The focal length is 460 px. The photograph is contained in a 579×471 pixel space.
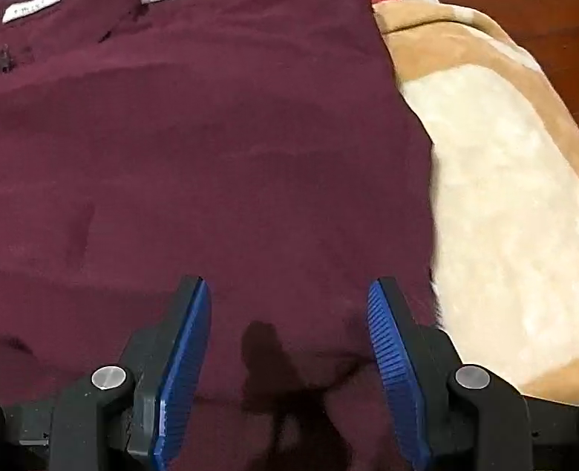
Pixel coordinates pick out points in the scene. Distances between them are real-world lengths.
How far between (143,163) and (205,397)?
0.400 ft

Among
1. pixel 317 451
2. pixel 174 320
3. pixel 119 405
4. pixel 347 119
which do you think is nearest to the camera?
pixel 119 405

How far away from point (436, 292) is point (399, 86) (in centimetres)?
12.9

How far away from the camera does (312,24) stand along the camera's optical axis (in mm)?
254

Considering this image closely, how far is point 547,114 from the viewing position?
26.2cm

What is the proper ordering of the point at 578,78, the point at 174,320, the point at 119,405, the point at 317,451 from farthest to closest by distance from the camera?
the point at 578,78
the point at 317,451
the point at 174,320
the point at 119,405

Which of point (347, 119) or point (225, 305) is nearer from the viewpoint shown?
point (225, 305)

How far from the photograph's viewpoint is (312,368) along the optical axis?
170mm

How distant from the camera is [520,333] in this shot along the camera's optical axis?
0.616 ft

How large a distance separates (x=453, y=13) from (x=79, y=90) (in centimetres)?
27.9

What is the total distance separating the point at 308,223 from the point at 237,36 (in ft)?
0.422

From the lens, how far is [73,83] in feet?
0.795

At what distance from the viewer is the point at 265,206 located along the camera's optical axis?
0.211 meters

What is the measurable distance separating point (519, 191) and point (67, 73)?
0.273 metres

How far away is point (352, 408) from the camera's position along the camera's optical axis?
0.163m

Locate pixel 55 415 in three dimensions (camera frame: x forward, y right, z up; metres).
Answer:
(0.066, -0.039, -0.032)

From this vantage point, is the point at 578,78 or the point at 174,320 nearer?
the point at 174,320

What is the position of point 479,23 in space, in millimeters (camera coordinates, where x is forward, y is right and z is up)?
(320, 156, 167)

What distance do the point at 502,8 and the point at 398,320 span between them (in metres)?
1.141

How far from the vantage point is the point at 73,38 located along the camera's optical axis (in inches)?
11.64

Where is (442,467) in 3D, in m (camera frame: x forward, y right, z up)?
(0.068, 0.025, -0.040)

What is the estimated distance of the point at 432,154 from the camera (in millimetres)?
224

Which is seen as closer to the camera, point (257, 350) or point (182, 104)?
point (257, 350)
